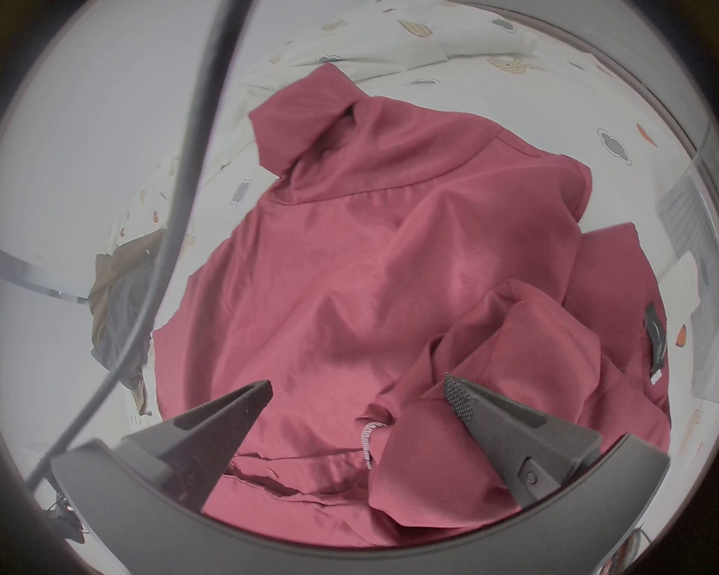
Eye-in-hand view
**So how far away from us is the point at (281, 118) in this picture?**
0.117 meters

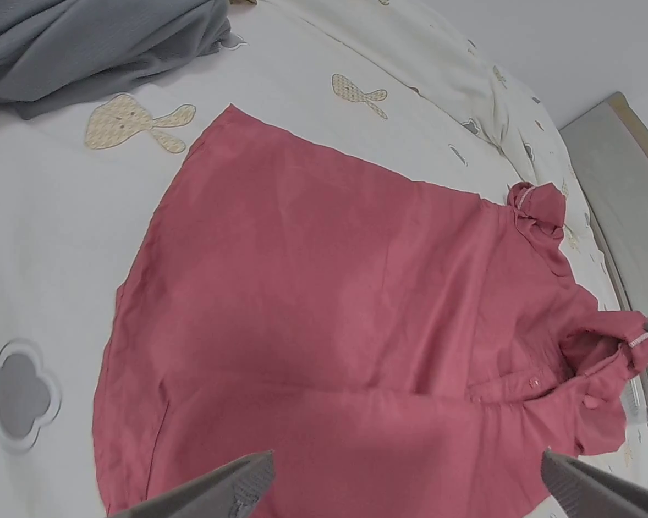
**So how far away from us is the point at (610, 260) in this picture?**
0.712 meters

